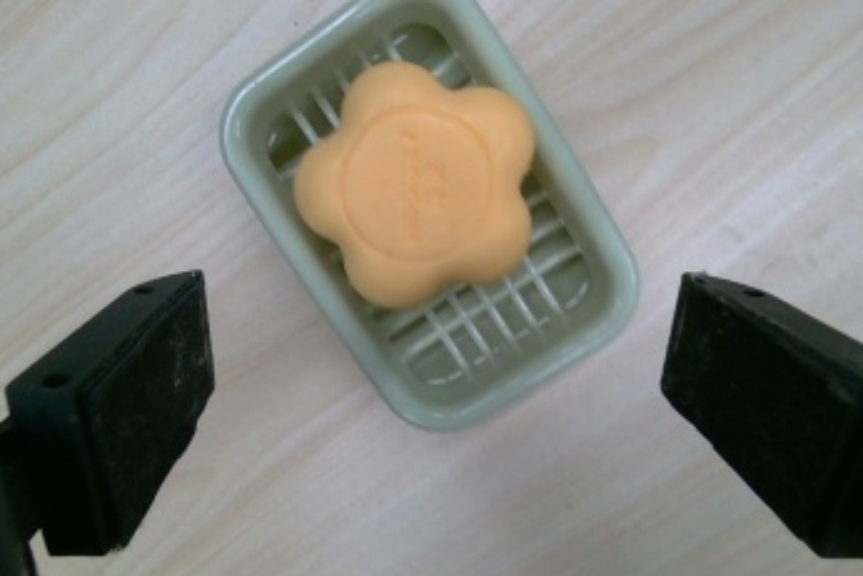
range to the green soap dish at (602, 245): 16 centimetres
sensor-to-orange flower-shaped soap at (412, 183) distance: 14 centimetres
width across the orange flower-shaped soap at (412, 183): 6 centimetres
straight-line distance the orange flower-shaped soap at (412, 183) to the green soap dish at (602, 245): 6 centimetres
